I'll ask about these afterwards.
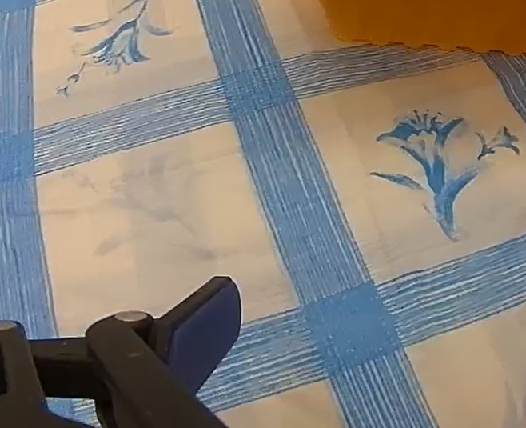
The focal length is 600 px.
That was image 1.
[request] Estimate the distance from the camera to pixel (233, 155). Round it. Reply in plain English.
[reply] The camera is separated from pixel (233, 155) by 10 inches.
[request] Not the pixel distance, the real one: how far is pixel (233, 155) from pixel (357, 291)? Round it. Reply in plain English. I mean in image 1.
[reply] Measured point to point, pixel (233, 155) and pixel (357, 291) are 3 inches apart.
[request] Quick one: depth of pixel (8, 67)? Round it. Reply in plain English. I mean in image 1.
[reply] The distance from the camera to pixel (8, 67) comes out to 11 inches.
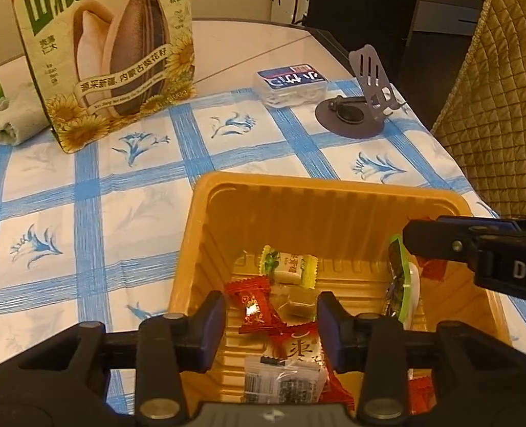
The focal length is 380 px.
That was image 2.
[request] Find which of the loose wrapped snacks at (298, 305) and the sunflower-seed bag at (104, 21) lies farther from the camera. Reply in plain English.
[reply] Between the loose wrapped snacks at (298, 305) and the sunflower-seed bag at (104, 21), the greater distance from the camera belongs to the sunflower-seed bag.
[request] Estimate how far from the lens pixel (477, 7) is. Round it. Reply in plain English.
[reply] The distance between the lens and pixel (477, 7) is 103 inches.
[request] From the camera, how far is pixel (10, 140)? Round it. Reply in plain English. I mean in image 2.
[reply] From the look of it, pixel (10, 140) is 16 inches from the camera.
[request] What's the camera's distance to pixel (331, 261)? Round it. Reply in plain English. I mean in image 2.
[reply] From the look of it, pixel (331, 261) is 12 inches from the camera.
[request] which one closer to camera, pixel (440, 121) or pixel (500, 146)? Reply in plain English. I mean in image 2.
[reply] Of pixel (440, 121) and pixel (500, 146), the lower depth value goes to pixel (500, 146).
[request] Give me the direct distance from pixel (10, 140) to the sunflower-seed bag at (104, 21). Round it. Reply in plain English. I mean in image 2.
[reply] The distance from pixel (10, 140) to the sunflower-seed bag at (104, 21) is 8 inches.
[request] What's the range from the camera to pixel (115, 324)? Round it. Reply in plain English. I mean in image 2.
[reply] Pixel (115, 324) sits 11 inches from the camera.
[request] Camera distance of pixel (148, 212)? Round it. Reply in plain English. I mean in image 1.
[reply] Pixel (148, 212) lies at roughly 9 inches from the camera.
